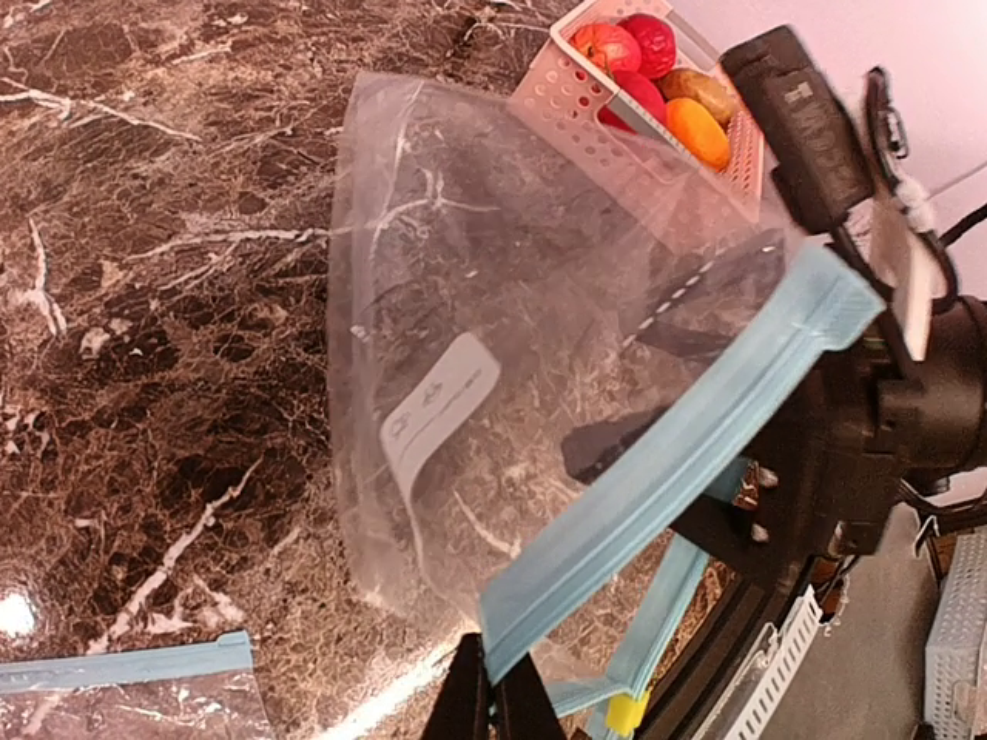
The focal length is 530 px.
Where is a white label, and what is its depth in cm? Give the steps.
Location: (457, 384)
Endpoints: (411, 394), (456, 429)
Size in the image = √((456 − 411)² + (429 − 394)²) = 57 px
True size ≈ 2.9 cm
Depth = focal length × true size ÷ size in the image = 530 × 2.9 ÷ 57 = 27.0 cm
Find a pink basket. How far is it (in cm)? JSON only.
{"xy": [563, 91], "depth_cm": 34.3}
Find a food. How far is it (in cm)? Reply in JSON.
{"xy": [653, 34], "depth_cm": 44.9}
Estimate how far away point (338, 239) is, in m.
0.277
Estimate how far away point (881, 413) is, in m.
0.101
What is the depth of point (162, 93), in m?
0.251
